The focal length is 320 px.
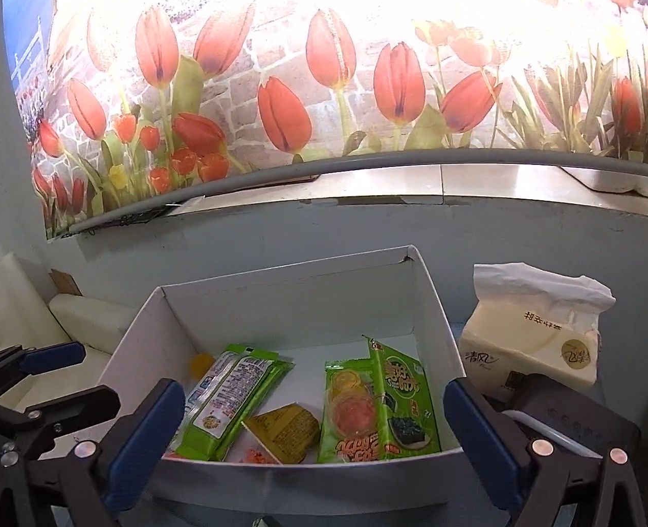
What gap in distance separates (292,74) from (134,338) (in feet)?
1.11

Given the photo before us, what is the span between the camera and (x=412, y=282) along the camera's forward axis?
0.31 m

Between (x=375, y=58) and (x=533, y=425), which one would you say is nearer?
(x=533, y=425)

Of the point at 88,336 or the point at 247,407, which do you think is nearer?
the point at 247,407

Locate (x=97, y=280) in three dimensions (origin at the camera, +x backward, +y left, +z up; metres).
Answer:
(-0.781, 0.689, -0.036)

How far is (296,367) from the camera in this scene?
343mm

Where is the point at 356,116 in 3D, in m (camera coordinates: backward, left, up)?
(-0.342, -0.039, 0.174)

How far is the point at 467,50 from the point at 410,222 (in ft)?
0.77

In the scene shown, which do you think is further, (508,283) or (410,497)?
(508,283)

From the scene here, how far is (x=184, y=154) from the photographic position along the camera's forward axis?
0.41 m

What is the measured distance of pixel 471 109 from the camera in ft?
1.00

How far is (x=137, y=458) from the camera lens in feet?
0.21

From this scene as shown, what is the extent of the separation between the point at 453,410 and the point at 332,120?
1.113 ft

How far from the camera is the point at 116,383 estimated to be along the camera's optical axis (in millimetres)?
226

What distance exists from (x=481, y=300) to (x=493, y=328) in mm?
27

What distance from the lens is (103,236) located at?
0.65 metres

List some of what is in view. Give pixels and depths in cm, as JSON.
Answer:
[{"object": "white box", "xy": [296, 488], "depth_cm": 15.7}, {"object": "tissue pack", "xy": [532, 342], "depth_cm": 21.6}, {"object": "wall", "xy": [266, 229], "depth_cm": 48.4}]

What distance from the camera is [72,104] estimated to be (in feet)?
1.26
